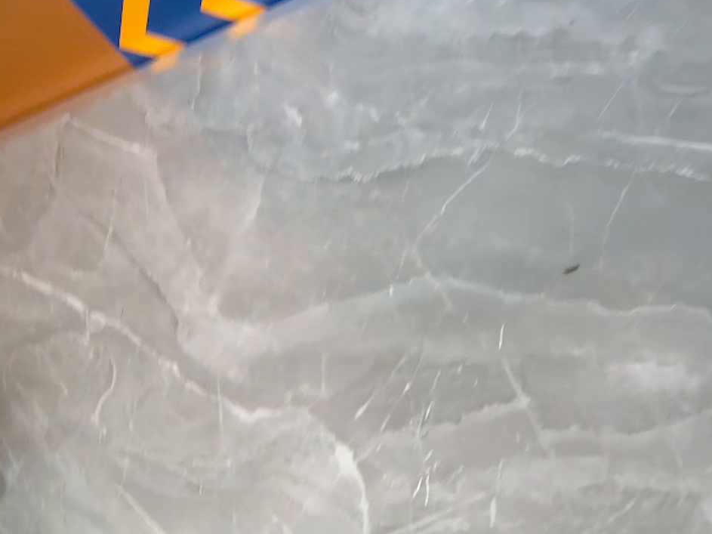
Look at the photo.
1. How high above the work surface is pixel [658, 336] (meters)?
Pixel [658, 336] is 0.000 m above the work surface.
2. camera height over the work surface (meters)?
The lens's height over the work surface is 0.264 m.
